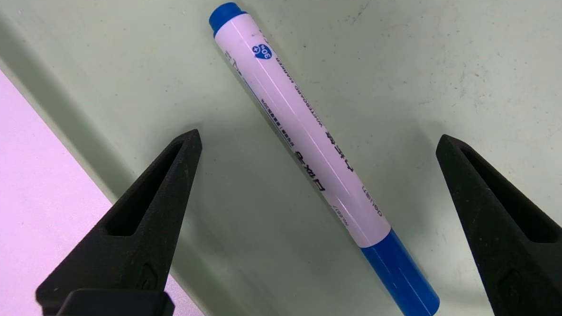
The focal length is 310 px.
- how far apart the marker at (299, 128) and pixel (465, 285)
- 106 mm
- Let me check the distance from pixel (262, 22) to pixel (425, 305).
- 132 mm
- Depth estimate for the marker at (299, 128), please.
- 114 mm
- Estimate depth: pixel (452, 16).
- 128 mm
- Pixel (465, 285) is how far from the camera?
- 136 mm
